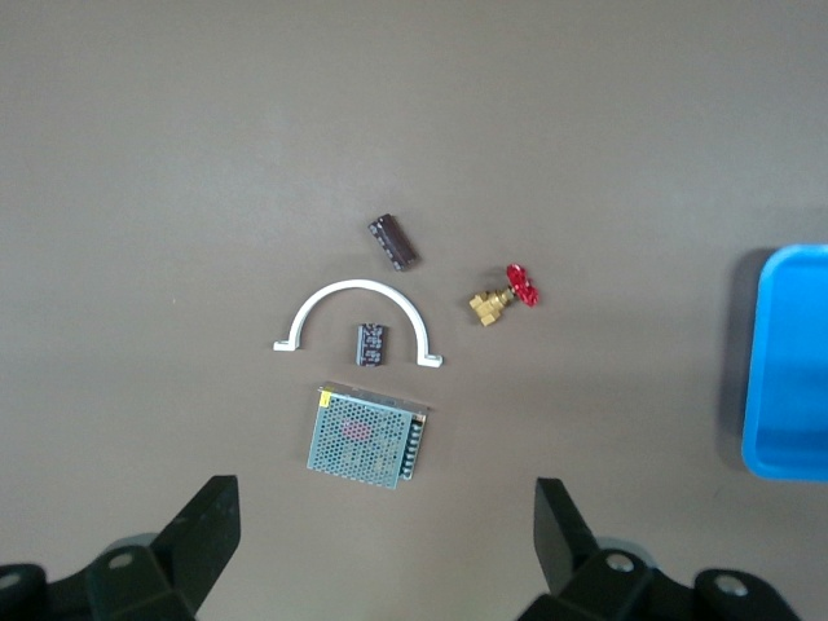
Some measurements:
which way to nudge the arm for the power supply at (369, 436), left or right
Left.
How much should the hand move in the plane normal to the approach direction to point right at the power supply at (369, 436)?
4.8 centimeters left; 11.6 centimeters down.
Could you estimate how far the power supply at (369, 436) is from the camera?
58.7 centimeters.
